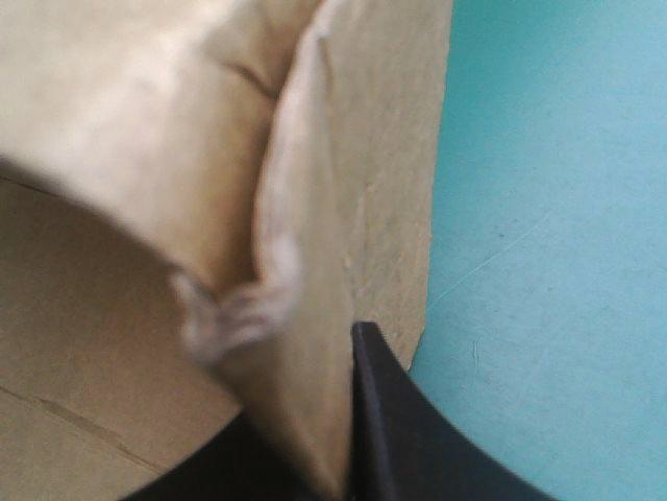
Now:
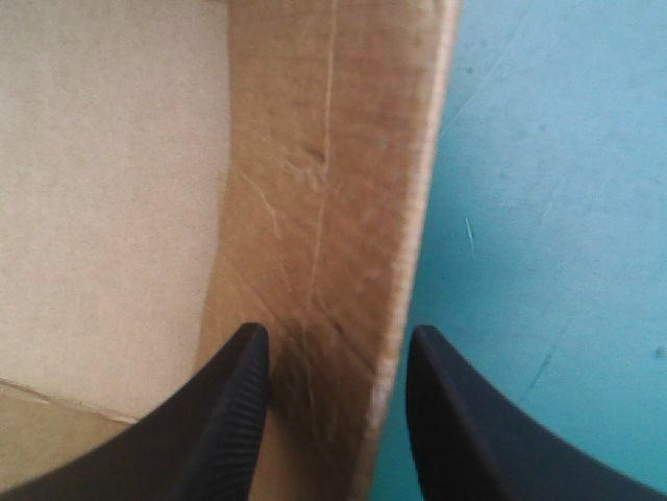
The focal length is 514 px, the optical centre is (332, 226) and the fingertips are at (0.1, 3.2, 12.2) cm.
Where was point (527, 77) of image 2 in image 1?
[544, 251]
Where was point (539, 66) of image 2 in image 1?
[554, 246]
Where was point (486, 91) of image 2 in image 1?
[510, 252]
